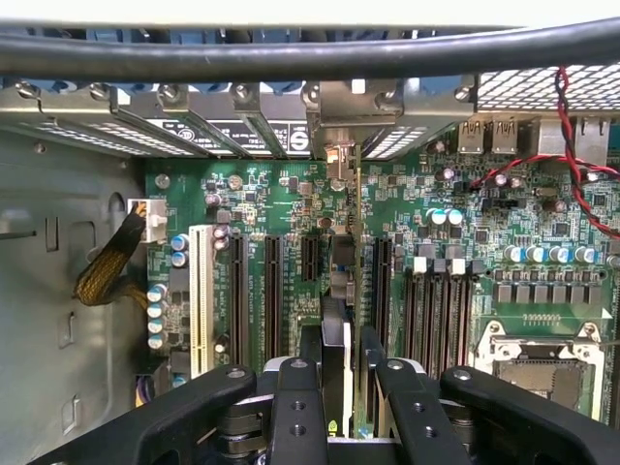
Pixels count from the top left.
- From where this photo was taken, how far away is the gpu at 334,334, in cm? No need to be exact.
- Its depth is about 14 centimeters.
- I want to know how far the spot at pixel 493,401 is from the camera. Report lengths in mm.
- About 92 millimeters from the camera.
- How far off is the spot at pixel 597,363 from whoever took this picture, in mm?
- Around 220 millimeters.
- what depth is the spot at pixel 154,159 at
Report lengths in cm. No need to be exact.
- Depth: 22 centimeters.
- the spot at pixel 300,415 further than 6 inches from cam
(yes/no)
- No
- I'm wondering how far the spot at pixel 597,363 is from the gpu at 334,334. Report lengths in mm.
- 185 millimeters or so.
